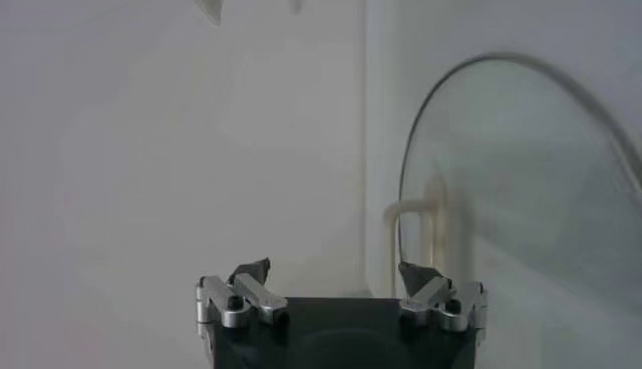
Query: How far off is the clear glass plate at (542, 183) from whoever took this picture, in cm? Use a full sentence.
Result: Looking through the camera, the clear glass plate at (542, 183) is about 17.6cm away.
